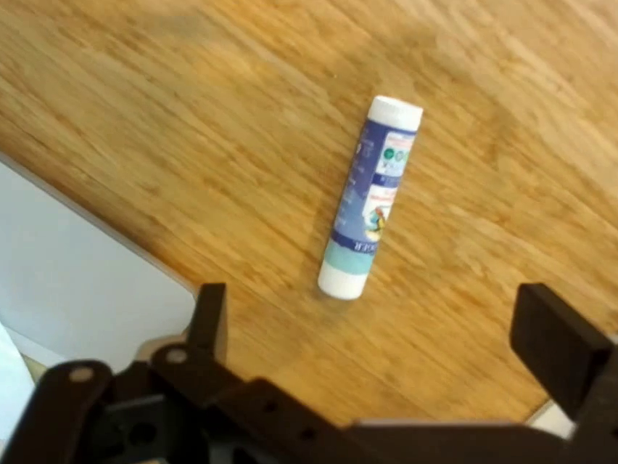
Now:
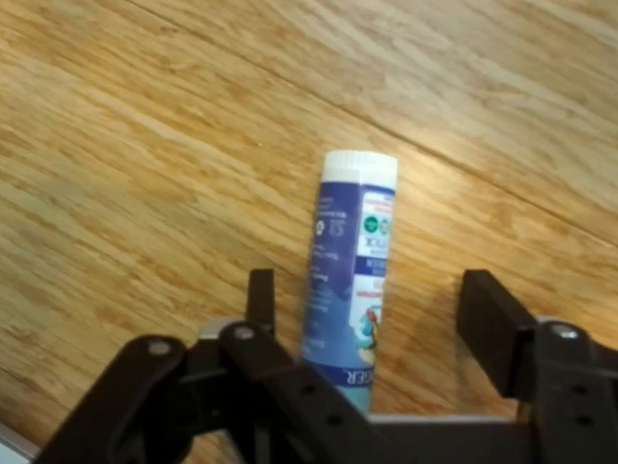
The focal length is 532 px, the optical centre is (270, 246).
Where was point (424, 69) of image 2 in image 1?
[465, 37]
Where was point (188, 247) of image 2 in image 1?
[273, 144]
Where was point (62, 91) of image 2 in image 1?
[187, 8]
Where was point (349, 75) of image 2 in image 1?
[409, 33]
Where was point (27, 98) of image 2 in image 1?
[158, 9]
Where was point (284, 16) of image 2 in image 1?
out of view
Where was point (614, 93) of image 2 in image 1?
[593, 78]
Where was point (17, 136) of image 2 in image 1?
[149, 39]
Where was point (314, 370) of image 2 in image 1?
on the gripper
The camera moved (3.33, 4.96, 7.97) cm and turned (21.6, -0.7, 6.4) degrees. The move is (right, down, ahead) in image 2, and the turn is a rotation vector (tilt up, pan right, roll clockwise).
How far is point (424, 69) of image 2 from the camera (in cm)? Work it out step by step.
Same point in image 1: (465, 37)
Lens distortion: small
Without the rotation = (465, 37) rotated by (-21.6, 0.7, -6.4) degrees = (445, 228)
Disparity in y = 228 − 69 = 159 px
Pixels from centre = 228 − 246 = -18 px
Depth = (focal length × move down − pixels from centre × move ahead) ÷ disparity = (532 × 4.96 − (-18) × 7.97) ÷ 159 = (2638.72 − (-143.46)) ÷ 159 = 2782.18 ÷ 159 = 17.5 cm
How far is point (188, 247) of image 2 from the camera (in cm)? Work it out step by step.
Same point in image 1: (273, 144)
Lens distortion: small
Without the rotation = (273, 144) rotated by (-21.6, 0.7, -6.4) degrees = (279, 346)
Disparity in y = 346 − 247 = 99 px
Pixels from centre = 346 − 246 = 100 px
Depth = (focal length × move down − pixels from centre × move ahead) ÷ disparity = (532 × 4.96 − 100 × 7.97) ÷ 99 = (2638.72 − 797) ÷ 99 = 1841.72 ÷ 99 = 18.6 cm
